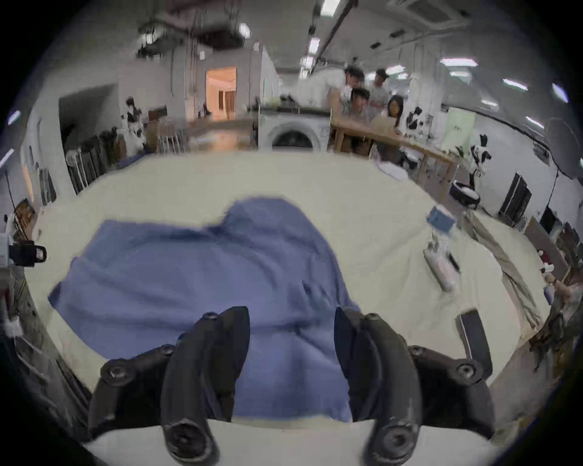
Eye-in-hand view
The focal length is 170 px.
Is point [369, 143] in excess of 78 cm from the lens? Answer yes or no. Yes
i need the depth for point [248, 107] 220 cm
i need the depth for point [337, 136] 132 cm
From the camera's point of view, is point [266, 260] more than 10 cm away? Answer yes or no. Yes
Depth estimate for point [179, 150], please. 337 cm
